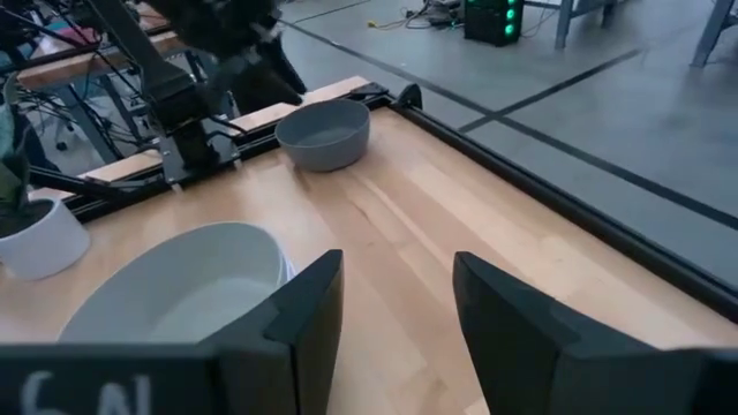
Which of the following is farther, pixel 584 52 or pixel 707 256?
pixel 584 52

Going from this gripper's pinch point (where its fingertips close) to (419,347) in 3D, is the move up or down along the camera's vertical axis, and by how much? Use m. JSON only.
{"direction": "down", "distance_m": 0.111}

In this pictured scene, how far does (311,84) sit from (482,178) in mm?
3081

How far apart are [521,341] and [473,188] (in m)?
0.46

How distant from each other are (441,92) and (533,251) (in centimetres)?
262.5

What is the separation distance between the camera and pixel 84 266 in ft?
1.68

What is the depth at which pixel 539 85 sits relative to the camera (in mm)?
2680

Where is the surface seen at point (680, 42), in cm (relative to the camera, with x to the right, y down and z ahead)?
(240.9, -129.9, 287.3)

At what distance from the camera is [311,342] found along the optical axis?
0.219ft

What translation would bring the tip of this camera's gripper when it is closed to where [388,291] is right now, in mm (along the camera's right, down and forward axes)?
(8, 70, 295)

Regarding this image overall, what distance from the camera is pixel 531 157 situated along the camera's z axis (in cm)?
203.4

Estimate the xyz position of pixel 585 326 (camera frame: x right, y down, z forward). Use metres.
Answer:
(0.037, 0.020, 0.064)

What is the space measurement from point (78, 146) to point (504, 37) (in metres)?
3.54

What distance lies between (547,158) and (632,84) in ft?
3.57

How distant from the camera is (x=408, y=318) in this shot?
0.37m

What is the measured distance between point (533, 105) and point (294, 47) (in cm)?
292.8

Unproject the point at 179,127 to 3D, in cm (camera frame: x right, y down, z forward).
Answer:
(-30.7, -13.1, 59.4)

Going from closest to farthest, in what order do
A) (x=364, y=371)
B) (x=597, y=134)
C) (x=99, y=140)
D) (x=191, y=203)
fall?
1. (x=364, y=371)
2. (x=191, y=203)
3. (x=99, y=140)
4. (x=597, y=134)

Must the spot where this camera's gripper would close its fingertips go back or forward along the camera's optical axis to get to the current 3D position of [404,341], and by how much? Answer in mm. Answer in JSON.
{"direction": "forward", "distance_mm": 245}

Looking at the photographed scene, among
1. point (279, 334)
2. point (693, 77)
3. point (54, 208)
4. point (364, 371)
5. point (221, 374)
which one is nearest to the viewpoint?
point (221, 374)

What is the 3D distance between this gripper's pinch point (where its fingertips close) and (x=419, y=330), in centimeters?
27.3

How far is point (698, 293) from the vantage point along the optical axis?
1.114 ft

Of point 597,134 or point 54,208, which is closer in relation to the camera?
point 54,208

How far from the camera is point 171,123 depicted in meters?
0.58

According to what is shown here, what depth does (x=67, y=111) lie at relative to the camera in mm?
1611

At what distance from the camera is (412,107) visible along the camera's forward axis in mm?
710

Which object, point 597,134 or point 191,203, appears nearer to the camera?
point 191,203
